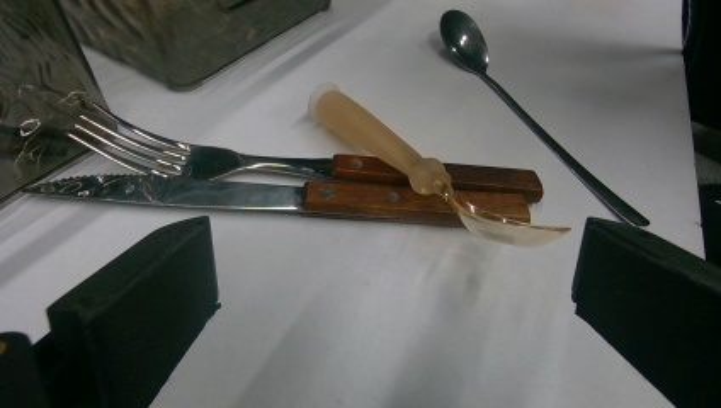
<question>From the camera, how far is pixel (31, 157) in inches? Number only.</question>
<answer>5.7</answer>
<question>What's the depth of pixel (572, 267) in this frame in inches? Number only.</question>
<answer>6.1</answer>
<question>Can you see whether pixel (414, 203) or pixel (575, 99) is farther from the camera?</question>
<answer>pixel (575, 99)</answer>
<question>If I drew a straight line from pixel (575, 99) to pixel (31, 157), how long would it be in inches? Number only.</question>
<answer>11.5</answer>
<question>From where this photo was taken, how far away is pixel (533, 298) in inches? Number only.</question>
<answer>5.7</answer>
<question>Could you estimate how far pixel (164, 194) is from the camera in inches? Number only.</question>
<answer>6.0</answer>
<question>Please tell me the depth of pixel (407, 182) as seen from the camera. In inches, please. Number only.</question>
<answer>6.4</answer>
